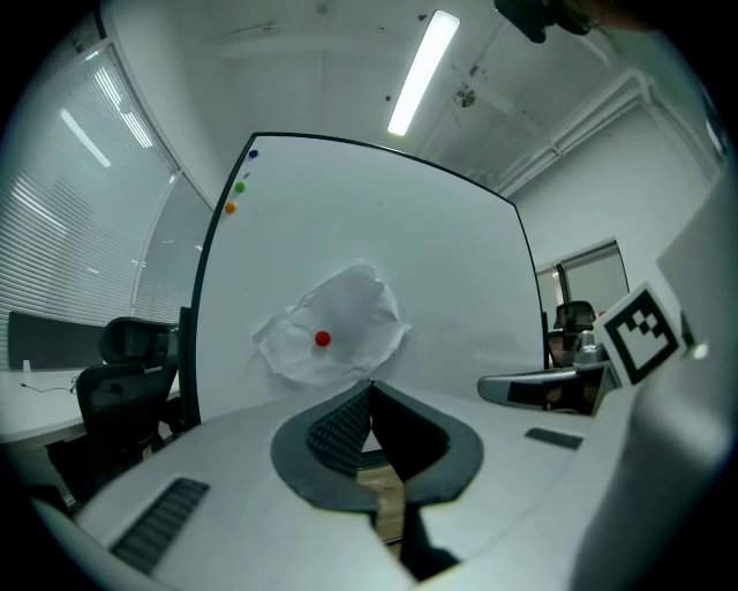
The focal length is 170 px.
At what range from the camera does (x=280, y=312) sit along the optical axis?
32.5 centimetres

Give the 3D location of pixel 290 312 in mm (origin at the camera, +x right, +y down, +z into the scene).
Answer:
(-158, 34, 330)

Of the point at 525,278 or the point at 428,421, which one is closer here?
the point at 428,421

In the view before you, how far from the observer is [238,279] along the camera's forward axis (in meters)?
0.313

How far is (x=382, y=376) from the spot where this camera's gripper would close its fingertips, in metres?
0.273

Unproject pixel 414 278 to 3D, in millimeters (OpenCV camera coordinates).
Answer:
(113, -41, 423)

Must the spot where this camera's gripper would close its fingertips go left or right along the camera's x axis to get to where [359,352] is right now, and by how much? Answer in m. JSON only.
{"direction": "left", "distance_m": 0.029}

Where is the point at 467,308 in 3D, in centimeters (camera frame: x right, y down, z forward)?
(27.9, 3.8, 45.4)

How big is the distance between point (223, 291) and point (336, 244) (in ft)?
0.874

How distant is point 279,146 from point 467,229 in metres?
0.663

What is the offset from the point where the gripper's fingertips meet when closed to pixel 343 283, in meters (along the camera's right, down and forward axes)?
(-0.063, -0.079, 0.256)

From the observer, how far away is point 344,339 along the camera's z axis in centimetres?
34.8

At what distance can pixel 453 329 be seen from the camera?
1.403 feet

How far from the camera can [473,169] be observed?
220.7 cm

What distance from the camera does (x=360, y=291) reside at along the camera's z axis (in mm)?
371

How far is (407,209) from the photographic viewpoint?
467 millimetres

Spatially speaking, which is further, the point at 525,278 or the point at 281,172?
the point at 525,278

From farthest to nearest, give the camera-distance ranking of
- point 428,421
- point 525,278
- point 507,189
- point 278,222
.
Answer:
point 507,189 > point 525,278 > point 278,222 > point 428,421

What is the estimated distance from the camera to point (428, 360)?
391 millimetres

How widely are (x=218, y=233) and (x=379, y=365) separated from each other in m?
0.473

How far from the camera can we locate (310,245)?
370mm

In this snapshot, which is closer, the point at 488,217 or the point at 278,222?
the point at 278,222

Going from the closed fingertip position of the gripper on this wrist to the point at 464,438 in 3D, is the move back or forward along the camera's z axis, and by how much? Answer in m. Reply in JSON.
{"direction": "back", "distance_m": 0.061}

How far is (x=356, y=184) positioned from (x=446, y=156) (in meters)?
2.789

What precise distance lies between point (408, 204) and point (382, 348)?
0.405m

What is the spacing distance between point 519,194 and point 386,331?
10.532 feet

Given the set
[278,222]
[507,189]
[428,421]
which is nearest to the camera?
[428,421]
